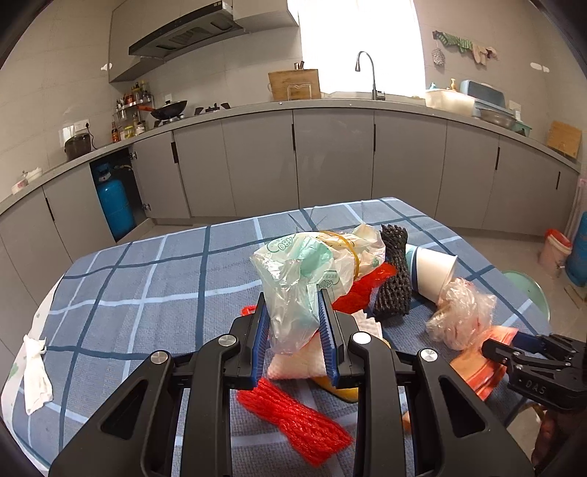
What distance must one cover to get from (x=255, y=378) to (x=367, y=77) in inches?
69.80

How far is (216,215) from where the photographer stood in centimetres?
149.5

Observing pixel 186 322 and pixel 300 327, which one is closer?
pixel 300 327

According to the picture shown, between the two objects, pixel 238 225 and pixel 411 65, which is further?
pixel 411 65

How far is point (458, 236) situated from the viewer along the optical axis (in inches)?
14.71

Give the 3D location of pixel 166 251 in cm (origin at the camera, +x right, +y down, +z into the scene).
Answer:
(-24.9, 2.1, 40.6)

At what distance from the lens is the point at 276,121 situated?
1092mm

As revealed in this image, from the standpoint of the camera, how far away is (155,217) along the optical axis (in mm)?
1624

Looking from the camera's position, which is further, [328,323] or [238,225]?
[238,225]

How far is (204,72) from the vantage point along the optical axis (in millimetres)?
1425

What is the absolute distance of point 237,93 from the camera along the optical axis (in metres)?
1.501

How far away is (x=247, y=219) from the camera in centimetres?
47.9

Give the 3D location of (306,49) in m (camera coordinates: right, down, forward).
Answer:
(0.113, -1.408, 1.228)

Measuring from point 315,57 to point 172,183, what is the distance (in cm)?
138.9

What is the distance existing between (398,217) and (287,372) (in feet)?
1.347

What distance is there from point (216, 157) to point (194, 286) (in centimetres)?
115.3

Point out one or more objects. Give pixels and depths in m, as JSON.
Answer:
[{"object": "kitchen counter", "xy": [330, 104], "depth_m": 0.980}, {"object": "checked table", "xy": [153, 279], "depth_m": 0.333}]

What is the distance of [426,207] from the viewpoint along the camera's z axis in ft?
3.814
